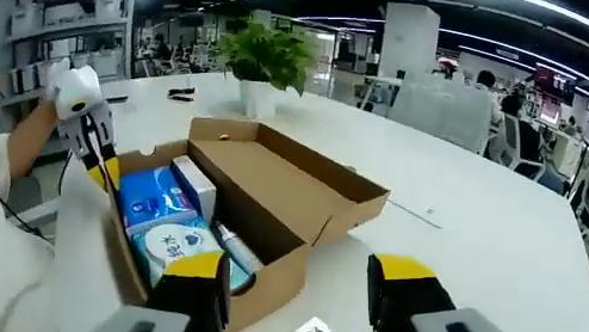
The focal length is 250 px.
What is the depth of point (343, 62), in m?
5.67
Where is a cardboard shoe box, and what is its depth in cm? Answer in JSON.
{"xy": [287, 198], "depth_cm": 31.5}
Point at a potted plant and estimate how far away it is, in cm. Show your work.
Pixel: (268, 60)
Endpoints: (237, 78), (310, 47)
Size in pixels = √((310 - 237)² + (78 - 47)²) = 79 px
Real size ≈ 27.4 cm
Depth = focal length · real size / size in pixels = 250 · 27.4 / 79 = 86.7 cm
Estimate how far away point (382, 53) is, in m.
5.30
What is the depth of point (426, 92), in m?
1.02
